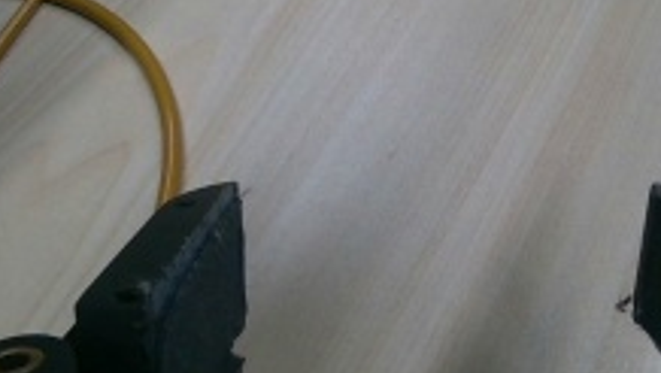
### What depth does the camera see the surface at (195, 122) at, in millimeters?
186

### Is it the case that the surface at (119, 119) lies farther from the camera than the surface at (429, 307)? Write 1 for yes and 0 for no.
1

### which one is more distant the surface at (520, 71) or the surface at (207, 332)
surface at (520, 71)

